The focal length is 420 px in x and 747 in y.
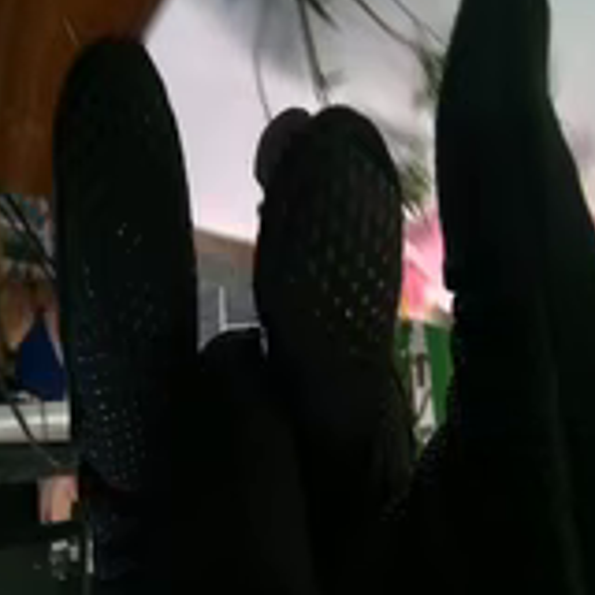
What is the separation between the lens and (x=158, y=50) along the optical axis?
0.466 ft

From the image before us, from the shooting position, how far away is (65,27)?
134 mm

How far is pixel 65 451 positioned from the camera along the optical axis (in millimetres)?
662

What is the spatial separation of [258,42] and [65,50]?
64 mm

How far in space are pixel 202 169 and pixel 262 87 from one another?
48mm

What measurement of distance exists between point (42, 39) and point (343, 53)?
0.325 ft

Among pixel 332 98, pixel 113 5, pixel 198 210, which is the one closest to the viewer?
pixel 113 5

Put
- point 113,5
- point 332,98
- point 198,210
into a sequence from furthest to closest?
point 198,210
point 332,98
point 113,5

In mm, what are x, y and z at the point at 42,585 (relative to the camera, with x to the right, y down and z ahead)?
(-409, 260, 653)

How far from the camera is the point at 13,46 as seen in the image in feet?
0.451

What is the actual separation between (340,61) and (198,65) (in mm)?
50

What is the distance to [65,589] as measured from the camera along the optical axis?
2.222 feet

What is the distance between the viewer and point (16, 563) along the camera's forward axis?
631 millimetres

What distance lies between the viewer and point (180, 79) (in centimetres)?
15.3

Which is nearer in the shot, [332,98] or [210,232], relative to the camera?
[332,98]

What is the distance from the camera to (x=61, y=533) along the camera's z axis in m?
0.683

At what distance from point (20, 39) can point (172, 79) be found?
47mm

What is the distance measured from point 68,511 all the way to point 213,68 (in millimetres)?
719

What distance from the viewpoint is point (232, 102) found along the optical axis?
0.538 ft

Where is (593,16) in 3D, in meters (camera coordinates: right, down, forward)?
(0.104, -0.056, 0.151)

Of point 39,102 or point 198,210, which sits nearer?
point 39,102

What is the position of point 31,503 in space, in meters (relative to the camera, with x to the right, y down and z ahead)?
(-0.440, 0.192, 0.677)

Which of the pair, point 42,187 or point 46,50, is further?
point 42,187
